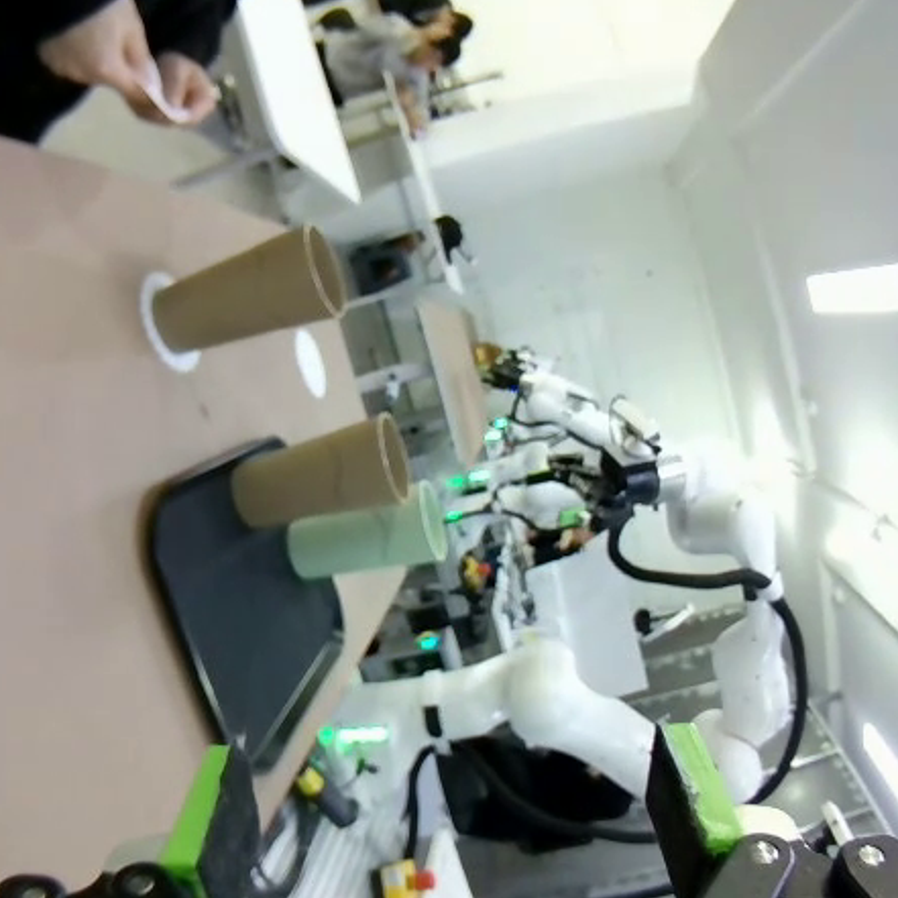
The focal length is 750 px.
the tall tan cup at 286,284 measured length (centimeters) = 17.5
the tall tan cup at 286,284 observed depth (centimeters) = 59.0
